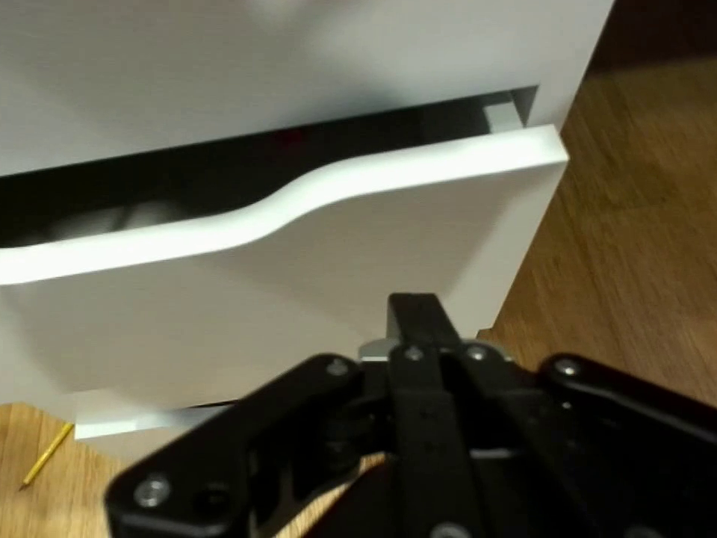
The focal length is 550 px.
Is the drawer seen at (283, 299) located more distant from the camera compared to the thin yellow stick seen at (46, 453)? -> nope
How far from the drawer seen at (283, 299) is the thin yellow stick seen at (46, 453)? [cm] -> 52.5 cm
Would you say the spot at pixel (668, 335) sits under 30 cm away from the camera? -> nope
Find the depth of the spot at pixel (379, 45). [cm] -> 17.2 cm
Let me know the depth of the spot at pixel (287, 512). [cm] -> 10.7 cm
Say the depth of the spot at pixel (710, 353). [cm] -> 64.4 cm
